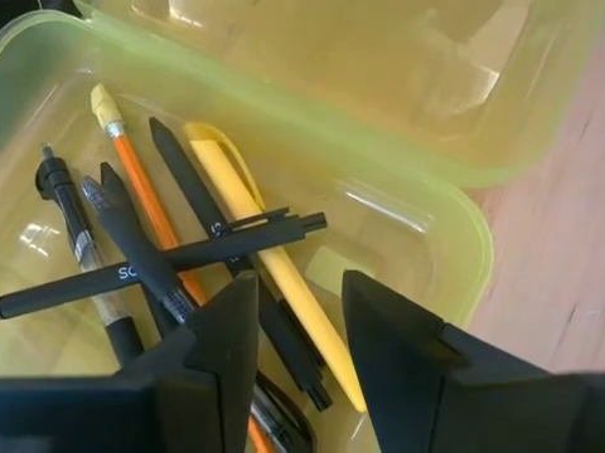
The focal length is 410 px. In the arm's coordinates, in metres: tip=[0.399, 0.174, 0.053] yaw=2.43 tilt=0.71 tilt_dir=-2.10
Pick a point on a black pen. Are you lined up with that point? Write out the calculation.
Black pen: at (298, 352)
Where the gripper would land if lowered straight down: (313, 317)
Error right in the image ~ -0.006 m
Error up in the image ~ -0.013 m
Image right, in the arm's axes = (cos(yaw), sin(yaw)) = (cos(2.43), sin(2.43)) = (-0.757, 0.653)
Image up, in the arm's axes = (-sin(yaw), cos(yaw)) = (-0.653, -0.757)
Move = error right * image right + error up * image up = -0.006 * (-0.757, 0.653) + (-0.013) * (-0.653, -0.757) = (0.013, 0.006) m
Goal = tip + move = (0.399, 0.174) + (0.013, 0.006) = (0.412, 0.180) m
Distance to move = sqrt(0.013**2 + 0.006**2) = 0.014 m
Lined up (within 0.02 m)? 0.014 < 0.02, so yes
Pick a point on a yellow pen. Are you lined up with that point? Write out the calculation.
Yellow pen: at (203, 136)
Where the gripper would land if lowered straight down: (313, 317)
Error right in the image ~ -0.043 m
Error up in the image ~ 0.078 m
Image right, in the arm's axes = (cos(yaw), sin(yaw)) = (cos(2.43), sin(2.43)) = (-0.757, 0.653)
Image up, in the arm's axes = (-sin(yaw), cos(yaw)) = (-0.653, -0.757)
Move = error right * image right + error up * image up = -0.043 * (-0.757, 0.653) + 0.078 * (-0.653, -0.757) = (-0.018, -0.087) m
Goal = tip + move = (0.399, 0.174) + (-0.018, -0.087) = (0.381, 0.087) m
Distance to move = sqrt((-0.018)**2 + (-0.087)**2) = 0.089 m
Lined up (within 0.02 m)? 0.089 >= 0.02, so no
